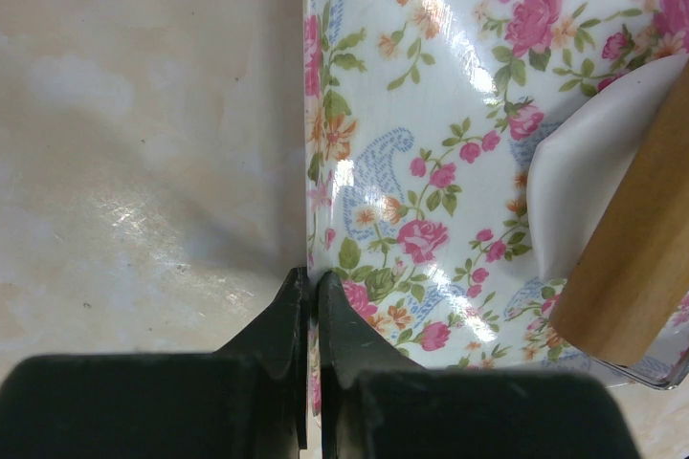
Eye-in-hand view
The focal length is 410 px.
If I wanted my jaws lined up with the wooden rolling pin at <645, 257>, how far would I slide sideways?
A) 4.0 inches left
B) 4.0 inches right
B)

